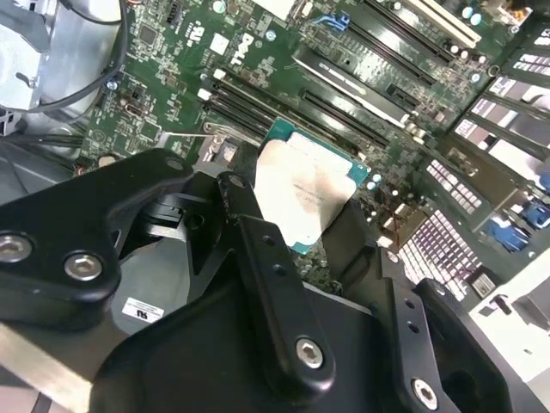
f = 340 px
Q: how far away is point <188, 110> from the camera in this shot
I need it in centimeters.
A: 30.4
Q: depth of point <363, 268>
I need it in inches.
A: 4.8
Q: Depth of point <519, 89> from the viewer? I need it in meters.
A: 0.298
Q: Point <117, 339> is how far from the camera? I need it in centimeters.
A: 6.2
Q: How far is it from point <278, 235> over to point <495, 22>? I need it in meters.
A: 0.296
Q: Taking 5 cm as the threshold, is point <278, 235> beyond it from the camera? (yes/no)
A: yes
